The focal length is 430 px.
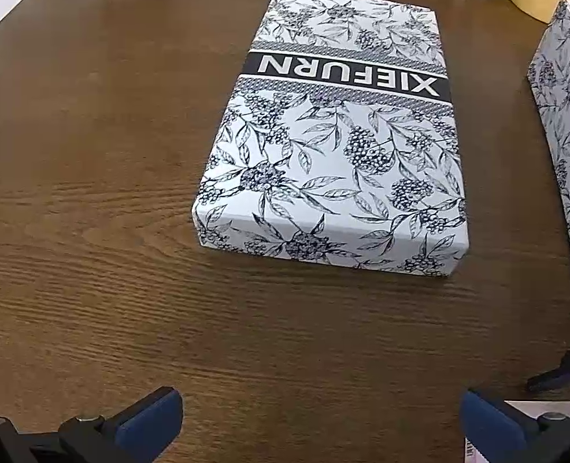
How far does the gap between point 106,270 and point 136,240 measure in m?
0.027

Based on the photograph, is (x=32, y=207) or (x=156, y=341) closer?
(x=156, y=341)

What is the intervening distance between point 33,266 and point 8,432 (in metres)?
0.214

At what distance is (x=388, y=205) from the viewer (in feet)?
0.765

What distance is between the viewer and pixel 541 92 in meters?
0.333

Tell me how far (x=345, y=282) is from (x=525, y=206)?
5.96 inches

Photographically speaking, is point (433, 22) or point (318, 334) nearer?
point (318, 334)

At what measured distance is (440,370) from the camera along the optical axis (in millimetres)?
220

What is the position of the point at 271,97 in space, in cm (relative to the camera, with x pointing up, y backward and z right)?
(9.0, -28.1, -1.0)

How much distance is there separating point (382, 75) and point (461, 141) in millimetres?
81

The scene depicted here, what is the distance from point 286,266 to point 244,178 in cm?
5.7

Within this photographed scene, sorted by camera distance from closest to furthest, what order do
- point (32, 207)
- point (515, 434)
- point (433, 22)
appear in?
point (515, 434), point (32, 207), point (433, 22)

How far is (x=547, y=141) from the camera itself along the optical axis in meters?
0.320

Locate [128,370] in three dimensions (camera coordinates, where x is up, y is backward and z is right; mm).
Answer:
(-75, -221, -89)

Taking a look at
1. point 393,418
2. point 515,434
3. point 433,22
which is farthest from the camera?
point 433,22

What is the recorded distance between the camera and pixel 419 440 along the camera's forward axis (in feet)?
0.653

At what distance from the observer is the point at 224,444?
0.200m

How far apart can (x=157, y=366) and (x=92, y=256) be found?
0.088 meters

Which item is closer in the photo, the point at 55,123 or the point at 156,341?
the point at 156,341

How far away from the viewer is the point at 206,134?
31.4 centimetres

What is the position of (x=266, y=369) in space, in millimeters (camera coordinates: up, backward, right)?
(-72, -222, -10)

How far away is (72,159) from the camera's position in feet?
1.007

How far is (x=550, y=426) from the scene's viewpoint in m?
0.076
